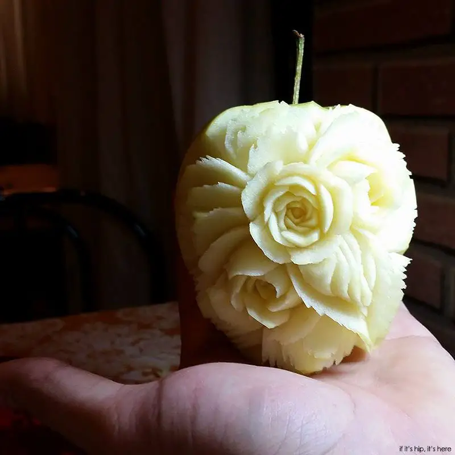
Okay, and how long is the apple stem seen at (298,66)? 0.022 m or so.
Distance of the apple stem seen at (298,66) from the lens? Close to 0.262 m.
